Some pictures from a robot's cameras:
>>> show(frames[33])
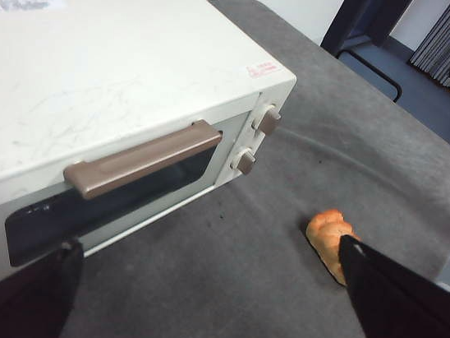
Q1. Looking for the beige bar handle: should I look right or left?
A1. left

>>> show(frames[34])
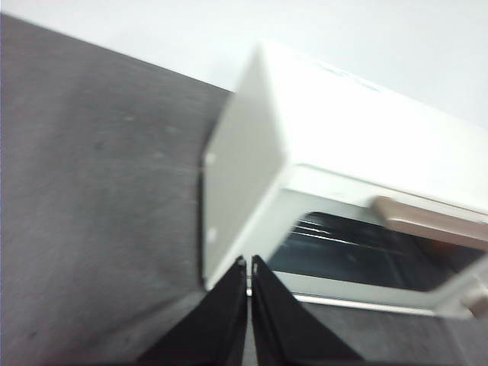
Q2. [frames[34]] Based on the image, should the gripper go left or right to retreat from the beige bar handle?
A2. left

